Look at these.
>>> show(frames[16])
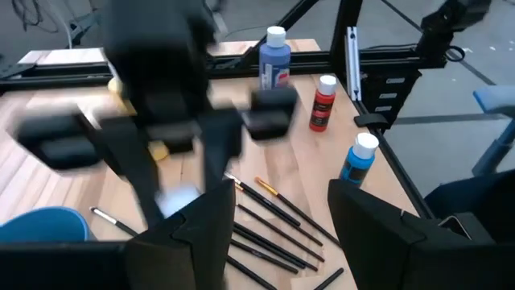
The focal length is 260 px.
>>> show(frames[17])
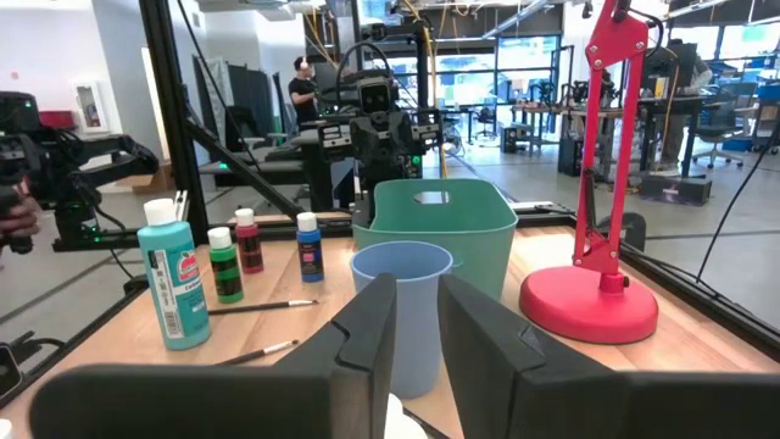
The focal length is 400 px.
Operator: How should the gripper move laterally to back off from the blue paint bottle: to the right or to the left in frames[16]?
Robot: Left
